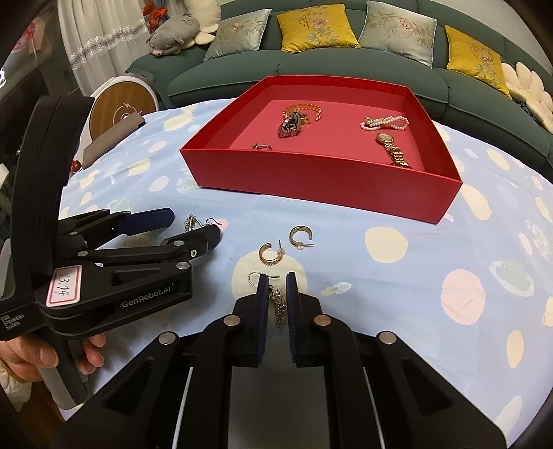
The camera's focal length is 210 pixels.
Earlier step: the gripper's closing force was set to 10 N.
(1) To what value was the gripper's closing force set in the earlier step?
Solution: The gripper's closing force was set to 10 N.
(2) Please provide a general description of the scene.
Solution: A table with a light blue, spotted cloth holds a red tray containing several pieces of jewellery, with more small pieces lying in front of it. Black gripper parts are visible in the foreground, and a person's hand is at the left edge. A green sofa with yellow and pale cushions stands in the background.
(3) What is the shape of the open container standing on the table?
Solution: The open container is rectangular.
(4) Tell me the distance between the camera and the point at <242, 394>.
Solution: 9.6 centimetres
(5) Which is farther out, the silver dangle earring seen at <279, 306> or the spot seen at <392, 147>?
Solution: the spot seen at <392, 147>
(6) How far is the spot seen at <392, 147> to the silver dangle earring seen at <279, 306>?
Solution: 19.9 centimetres
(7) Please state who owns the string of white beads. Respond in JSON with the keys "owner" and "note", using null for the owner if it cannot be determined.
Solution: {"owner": null, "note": "The owner cannot be determined from the photo."}
